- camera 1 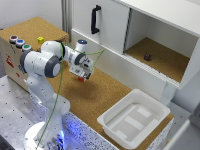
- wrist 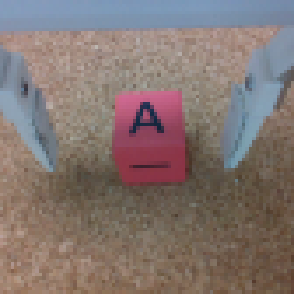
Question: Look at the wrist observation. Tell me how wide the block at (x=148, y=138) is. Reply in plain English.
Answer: That'd be about 0.032 m.

